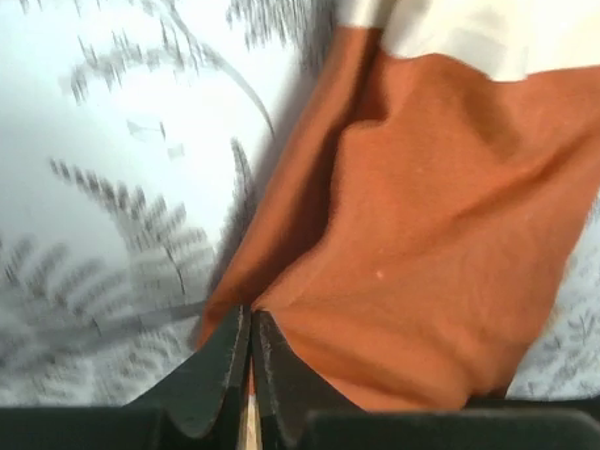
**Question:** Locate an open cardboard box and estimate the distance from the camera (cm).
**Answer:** Open cardboard box not found

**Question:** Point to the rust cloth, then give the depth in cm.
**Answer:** (423, 228), 17.2 centimeters

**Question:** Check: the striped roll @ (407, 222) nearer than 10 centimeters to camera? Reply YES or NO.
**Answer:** Not found

